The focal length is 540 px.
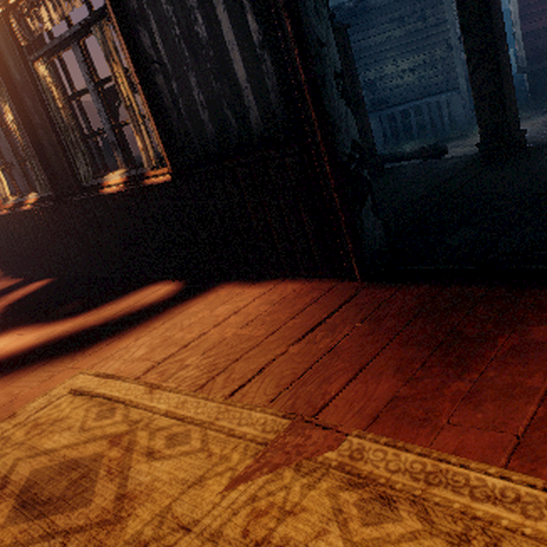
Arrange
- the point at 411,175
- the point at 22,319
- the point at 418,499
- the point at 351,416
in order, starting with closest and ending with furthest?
the point at 418,499, the point at 351,416, the point at 22,319, the point at 411,175

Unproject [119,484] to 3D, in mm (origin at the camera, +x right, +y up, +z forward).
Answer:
(-550, -767, 1983)

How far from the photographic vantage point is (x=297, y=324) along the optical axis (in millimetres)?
2885

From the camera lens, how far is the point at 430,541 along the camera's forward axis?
1.31 m

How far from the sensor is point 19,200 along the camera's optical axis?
6.12 m

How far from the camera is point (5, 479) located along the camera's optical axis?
2.29 m

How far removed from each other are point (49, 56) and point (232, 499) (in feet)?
13.7

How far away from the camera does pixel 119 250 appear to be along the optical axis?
5.12 m

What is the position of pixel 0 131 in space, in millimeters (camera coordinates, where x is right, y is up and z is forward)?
(-2811, 1466, 5804)

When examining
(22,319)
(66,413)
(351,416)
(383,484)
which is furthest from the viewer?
(22,319)

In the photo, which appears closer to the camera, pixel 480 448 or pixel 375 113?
pixel 480 448

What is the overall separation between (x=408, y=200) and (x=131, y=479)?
3.40m

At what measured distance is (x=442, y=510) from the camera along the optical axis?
138 cm

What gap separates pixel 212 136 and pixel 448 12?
11.1 m

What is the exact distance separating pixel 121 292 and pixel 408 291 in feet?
9.03

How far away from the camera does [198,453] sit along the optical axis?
6.57ft

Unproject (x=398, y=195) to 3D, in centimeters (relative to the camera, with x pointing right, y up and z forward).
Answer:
(116, 71, 488)

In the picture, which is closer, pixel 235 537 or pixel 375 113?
pixel 235 537

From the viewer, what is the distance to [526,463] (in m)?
1.47

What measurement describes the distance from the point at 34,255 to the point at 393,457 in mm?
5913

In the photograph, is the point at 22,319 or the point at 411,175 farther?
the point at 411,175

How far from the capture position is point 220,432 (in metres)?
2.10

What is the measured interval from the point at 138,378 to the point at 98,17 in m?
2.58
